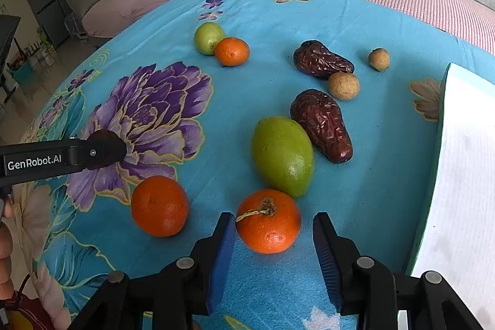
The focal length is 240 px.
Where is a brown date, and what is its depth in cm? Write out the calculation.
Position in the image: (316, 112)
Endpoints: (300, 93), (352, 156)
Span in pixels = sqrt((352 - 300)^2 + (156 - 93)^2) = 82 px
Actual span: about 5.3 cm
Distance = focal length * actual span / span in pixels = 240 * 5.3 / 82 = 15.5 cm
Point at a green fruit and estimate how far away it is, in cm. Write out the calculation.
Position in the image: (282, 151)
Endpoints: (252, 157), (313, 157)
Span in pixels = 313 - 252 = 61 px
Actual span: about 3.6 cm
Distance = focal length * actual span / span in pixels = 240 * 3.6 / 61 = 14.2 cm
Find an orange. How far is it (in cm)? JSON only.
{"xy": [272, 226], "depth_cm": 11.1}
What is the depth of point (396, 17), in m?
0.267
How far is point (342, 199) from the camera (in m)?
0.138
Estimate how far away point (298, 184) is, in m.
0.133
